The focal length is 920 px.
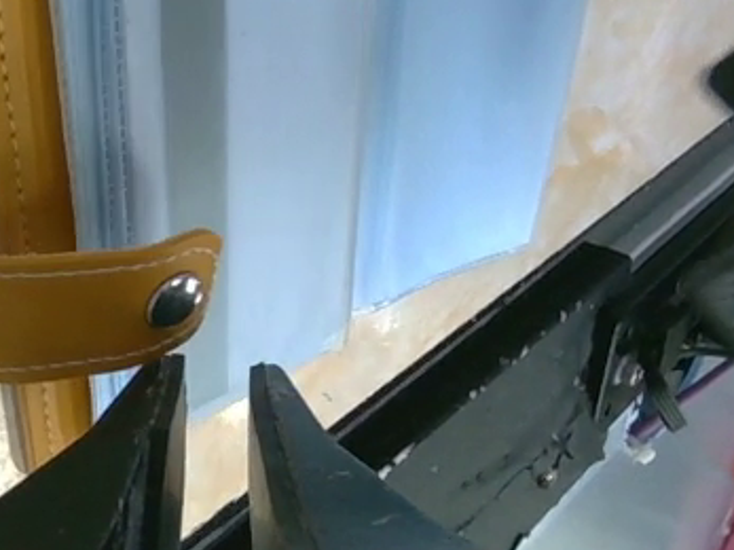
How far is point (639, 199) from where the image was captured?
37.3 centimetres

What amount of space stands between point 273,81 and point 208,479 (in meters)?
0.098

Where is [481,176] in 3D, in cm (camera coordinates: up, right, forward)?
(2.3, 2.5, 22.1)

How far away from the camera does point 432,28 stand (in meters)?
0.185

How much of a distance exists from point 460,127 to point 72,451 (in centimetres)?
13.1

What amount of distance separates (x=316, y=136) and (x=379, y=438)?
0.426ft

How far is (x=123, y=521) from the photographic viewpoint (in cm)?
8.1

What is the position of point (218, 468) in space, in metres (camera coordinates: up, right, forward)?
(-0.045, -0.035, 0.209)

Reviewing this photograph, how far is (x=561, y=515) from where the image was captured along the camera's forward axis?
0.455 metres

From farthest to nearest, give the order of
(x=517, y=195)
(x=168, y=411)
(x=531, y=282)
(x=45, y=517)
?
(x=531, y=282)
(x=517, y=195)
(x=168, y=411)
(x=45, y=517)

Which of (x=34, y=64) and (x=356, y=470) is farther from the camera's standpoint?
(x=34, y=64)

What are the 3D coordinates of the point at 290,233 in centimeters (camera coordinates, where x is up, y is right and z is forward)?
(0.8, -1.5, 17.4)

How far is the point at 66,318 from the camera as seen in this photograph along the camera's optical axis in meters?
0.122

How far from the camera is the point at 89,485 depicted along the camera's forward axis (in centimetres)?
8.9

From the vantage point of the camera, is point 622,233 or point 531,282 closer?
point 531,282

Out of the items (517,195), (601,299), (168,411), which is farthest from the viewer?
(601,299)

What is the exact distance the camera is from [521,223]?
243 mm

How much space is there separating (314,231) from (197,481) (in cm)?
6.6

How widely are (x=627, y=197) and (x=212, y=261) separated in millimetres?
262

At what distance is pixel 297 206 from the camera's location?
17.2 centimetres

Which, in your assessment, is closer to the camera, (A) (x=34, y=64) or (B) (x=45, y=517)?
(B) (x=45, y=517)

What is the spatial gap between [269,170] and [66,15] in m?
0.053

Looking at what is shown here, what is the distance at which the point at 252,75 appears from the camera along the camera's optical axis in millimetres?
149
